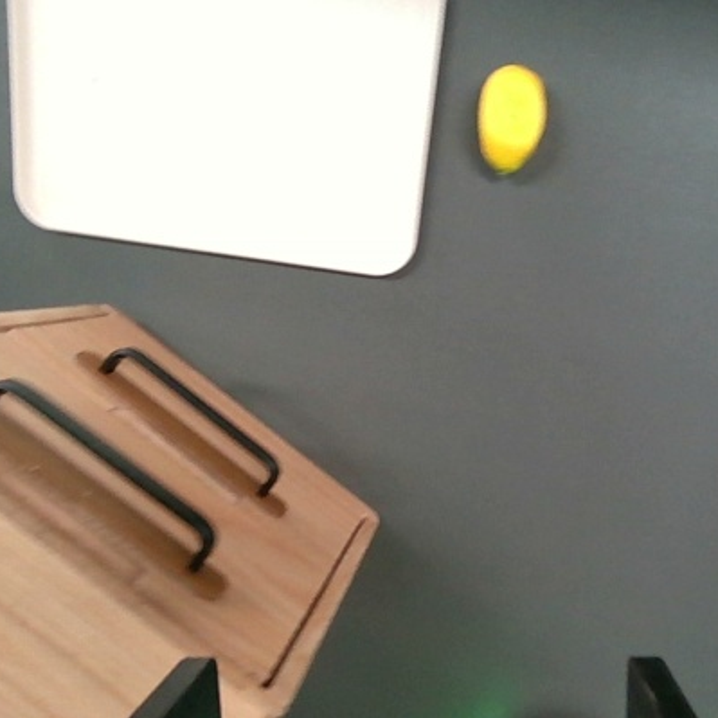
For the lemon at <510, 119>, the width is 6 cm.
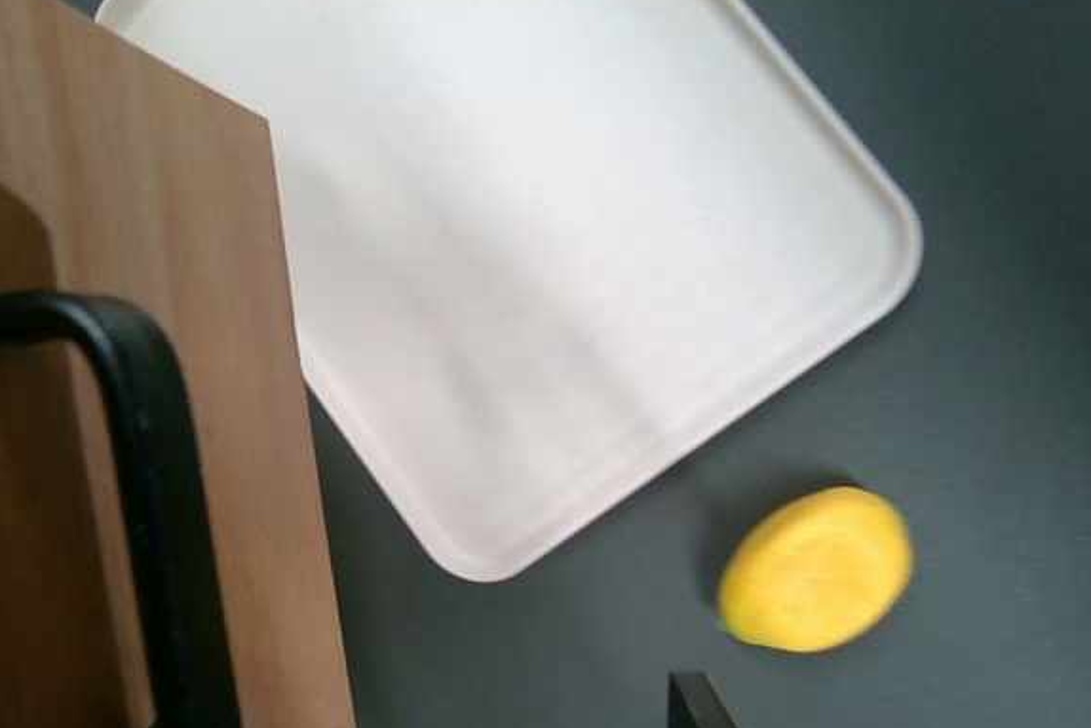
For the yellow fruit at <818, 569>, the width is 6 cm.
